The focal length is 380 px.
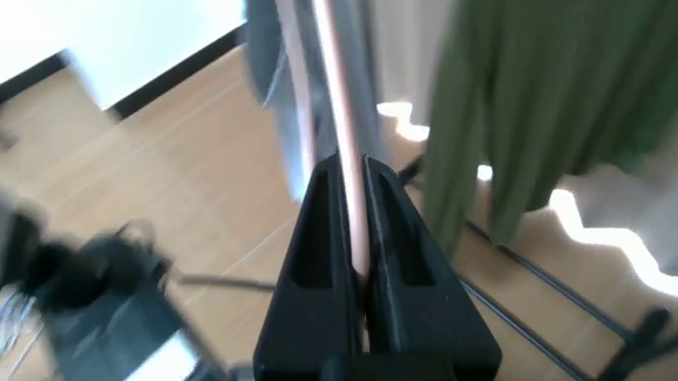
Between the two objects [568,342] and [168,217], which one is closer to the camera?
[568,342]

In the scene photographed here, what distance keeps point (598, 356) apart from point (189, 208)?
119.1cm

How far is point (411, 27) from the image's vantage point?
1020 millimetres

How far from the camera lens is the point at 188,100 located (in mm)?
1577

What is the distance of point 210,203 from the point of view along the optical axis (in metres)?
1.26

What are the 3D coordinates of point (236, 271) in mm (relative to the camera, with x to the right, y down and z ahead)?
(-301, 236, 1109)

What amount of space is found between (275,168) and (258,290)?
42.9cm

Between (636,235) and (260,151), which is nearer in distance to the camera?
(636,235)

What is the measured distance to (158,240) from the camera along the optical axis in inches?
47.82

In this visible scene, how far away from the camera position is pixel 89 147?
1.52m

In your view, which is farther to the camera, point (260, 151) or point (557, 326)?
point (260, 151)

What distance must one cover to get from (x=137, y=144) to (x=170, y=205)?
1.233 feet

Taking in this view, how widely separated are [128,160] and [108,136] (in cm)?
19.8

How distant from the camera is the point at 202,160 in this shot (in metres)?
1.38

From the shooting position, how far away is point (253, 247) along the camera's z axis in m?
1.14

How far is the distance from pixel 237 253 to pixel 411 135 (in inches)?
26.94

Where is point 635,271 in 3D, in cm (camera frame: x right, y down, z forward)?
(71.3, 19.5, 94.5)

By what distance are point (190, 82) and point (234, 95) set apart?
10.05 inches

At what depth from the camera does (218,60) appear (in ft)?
5.51

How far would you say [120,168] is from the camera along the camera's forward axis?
4.677 feet

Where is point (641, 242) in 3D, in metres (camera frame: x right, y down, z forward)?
(0.749, 0.128, 0.973)
